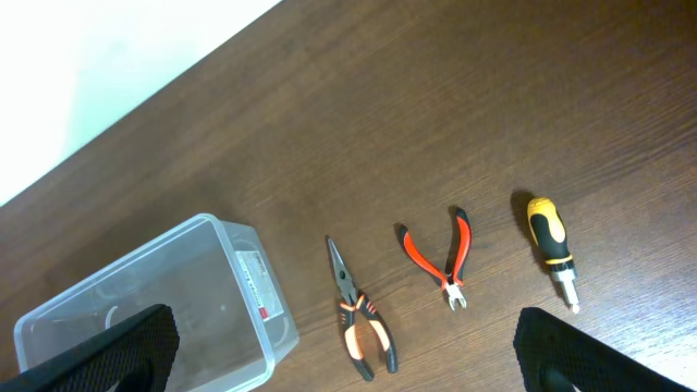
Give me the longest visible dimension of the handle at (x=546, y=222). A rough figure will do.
About 3 in
